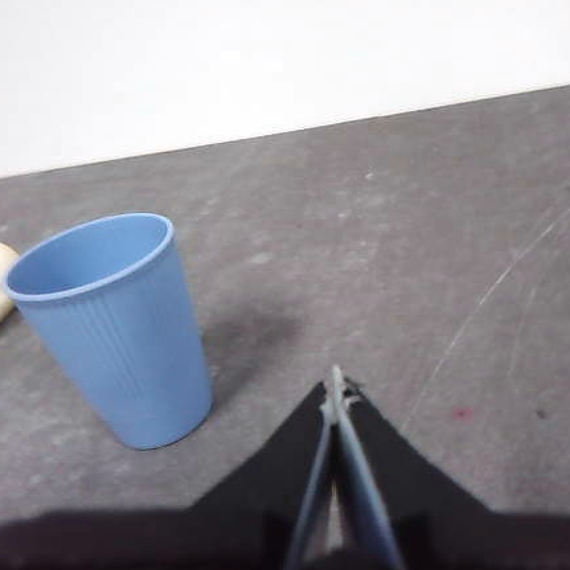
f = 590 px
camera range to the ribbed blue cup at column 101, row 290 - 258 mm
